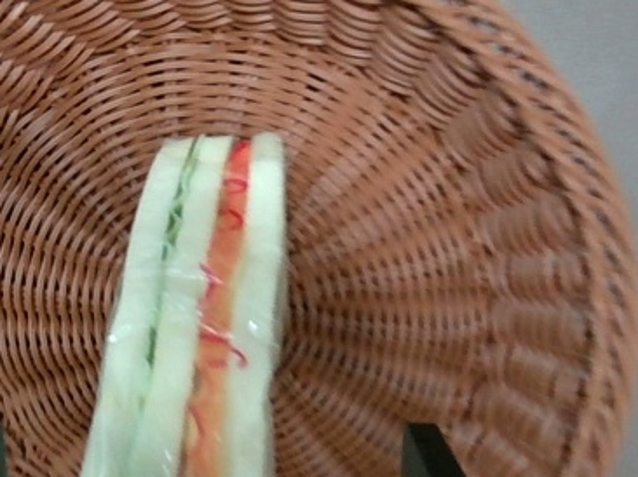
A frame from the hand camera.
Checking the basket at <447, 190> against the sandwich at <194, 364>, the one nearer my gripper is the sandwich.
